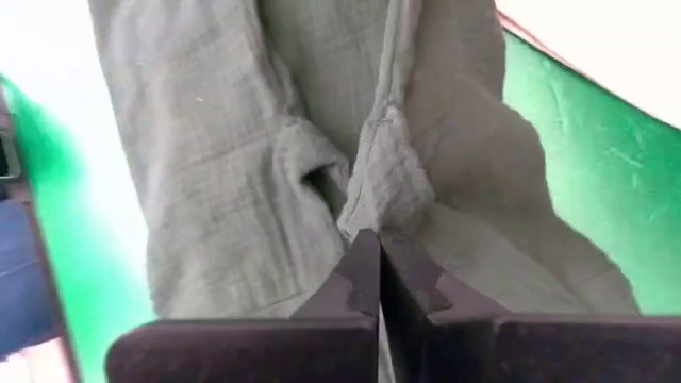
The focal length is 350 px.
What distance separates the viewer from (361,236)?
0.10 m

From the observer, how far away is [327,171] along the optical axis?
21.2cm

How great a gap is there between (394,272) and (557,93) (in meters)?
0.17

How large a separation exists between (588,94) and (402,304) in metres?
0.19

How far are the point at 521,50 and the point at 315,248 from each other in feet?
0.55

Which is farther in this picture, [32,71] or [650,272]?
[32,71]

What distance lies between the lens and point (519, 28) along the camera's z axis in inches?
7.76

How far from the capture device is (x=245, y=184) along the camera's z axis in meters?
0.22

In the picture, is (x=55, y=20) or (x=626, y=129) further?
(x=55, y=20)

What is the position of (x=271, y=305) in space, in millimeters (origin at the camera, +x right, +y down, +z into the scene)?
(-43, 72, 220)

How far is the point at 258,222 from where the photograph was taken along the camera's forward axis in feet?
0.73

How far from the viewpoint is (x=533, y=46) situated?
0.642 ft

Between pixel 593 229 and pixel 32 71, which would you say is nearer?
pixel 593 229

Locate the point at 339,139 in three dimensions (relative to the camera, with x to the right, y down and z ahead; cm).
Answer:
(0.0, -3.2, 21.8)

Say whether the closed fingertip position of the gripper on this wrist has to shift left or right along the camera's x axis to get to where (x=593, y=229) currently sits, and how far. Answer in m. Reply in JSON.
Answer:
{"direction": "right", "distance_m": 0.131}

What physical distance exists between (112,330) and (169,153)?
0.18m

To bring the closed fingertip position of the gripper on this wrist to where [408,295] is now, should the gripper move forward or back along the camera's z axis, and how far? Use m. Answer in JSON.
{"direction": "back", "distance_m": 0.041}

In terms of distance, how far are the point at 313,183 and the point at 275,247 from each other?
0.155 feet

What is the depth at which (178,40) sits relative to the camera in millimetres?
230

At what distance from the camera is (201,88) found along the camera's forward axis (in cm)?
22.8

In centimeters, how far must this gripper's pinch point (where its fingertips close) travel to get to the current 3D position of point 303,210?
11.2

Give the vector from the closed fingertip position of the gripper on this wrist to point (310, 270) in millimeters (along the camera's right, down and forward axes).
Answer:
(-29, 31, 106)

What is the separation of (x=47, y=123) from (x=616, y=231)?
43.2 cm

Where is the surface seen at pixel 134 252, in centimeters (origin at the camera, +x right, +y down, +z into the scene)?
(-16.7, 5.0, 28.1)

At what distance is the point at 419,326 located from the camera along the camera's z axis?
0.06m
